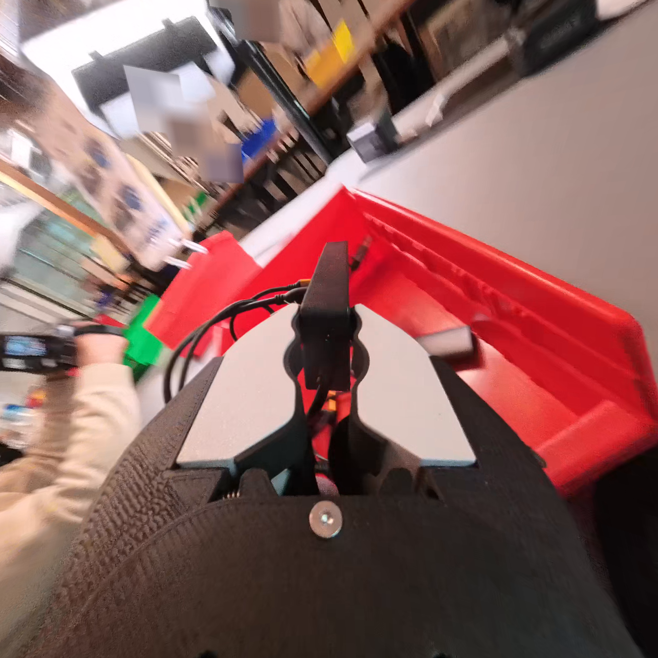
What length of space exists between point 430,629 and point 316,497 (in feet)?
0.08

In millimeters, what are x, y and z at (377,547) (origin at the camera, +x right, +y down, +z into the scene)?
(8, 36, 46)

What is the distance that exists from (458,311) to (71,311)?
6.21 meters

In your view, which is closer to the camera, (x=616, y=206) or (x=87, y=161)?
(x=616, y=206)

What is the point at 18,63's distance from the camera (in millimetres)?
2940

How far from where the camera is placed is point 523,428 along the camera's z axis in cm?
16.9

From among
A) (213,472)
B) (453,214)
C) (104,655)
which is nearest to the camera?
(104,655)

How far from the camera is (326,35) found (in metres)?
1.78

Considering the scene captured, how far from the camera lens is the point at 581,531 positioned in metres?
0.14

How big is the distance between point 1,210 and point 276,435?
6.90 m

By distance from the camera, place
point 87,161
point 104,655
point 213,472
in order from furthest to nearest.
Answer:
1. point 87,161
2. point 213,472
3. point 104,655

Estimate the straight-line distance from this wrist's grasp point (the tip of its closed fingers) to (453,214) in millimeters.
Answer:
257

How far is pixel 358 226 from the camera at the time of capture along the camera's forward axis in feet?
1.04

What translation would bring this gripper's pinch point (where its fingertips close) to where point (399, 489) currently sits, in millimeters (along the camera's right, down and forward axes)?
(15, 43, -87)

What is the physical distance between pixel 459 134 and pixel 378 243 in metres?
0.23

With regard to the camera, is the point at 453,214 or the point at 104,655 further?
the point at 453,214

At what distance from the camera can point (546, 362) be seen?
14.7 centimetres

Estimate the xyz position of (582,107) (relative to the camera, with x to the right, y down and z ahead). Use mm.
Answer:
(254, -222, 277)

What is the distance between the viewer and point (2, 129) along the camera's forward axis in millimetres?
3380

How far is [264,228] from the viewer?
86.0 cm

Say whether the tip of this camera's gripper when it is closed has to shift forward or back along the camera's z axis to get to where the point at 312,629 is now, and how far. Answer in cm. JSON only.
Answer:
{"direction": "back", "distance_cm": 10.5}

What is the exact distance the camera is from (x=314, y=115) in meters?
1.58

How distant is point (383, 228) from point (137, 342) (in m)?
0.88

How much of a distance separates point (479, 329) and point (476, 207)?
167mm

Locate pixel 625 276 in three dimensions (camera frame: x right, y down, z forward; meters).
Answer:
(0.194, -0.034, 0.180)

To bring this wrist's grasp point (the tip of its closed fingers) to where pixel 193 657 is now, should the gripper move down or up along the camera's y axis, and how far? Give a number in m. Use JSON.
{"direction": "down", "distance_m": 0.053}

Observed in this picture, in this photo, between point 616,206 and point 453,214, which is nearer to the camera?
point 616,206
